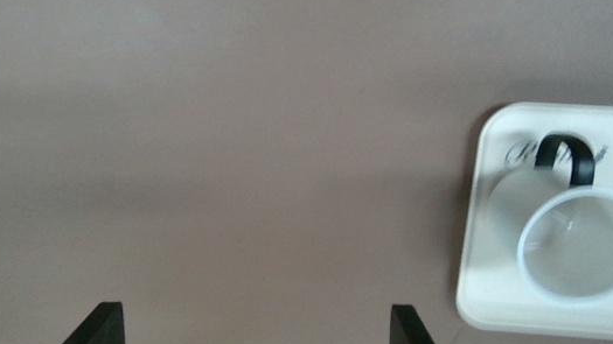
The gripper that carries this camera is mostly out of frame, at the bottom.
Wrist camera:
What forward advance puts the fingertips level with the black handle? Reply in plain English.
Approx. 0.168 meters.
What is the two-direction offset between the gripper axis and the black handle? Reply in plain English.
0.227 meters right and 0.043 meters up, roughly.
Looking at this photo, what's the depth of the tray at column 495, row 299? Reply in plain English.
Roughly 0.438 meters from the viewpoint.
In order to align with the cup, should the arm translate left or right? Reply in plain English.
Right, as far as I can tell.
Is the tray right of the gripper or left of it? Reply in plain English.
Right!
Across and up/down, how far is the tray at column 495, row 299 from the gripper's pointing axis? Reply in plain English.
Shift 0.215 meters right and 0.099 meters down.
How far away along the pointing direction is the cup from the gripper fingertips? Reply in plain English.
I'd say 0.230 meters.
